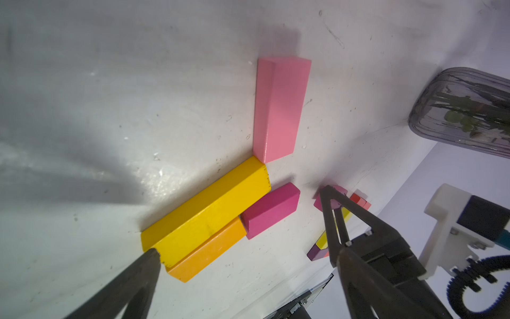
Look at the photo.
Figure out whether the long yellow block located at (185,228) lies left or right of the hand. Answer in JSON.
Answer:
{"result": "left"}
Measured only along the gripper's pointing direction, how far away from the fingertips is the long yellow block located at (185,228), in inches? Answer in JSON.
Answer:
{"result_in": 0.7}
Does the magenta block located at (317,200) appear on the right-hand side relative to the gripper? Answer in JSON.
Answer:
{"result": true}
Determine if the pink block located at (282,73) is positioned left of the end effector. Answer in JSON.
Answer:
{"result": false}
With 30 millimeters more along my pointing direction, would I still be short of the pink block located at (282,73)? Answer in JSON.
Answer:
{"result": true}
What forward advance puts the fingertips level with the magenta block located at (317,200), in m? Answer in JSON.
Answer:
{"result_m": 0.127}
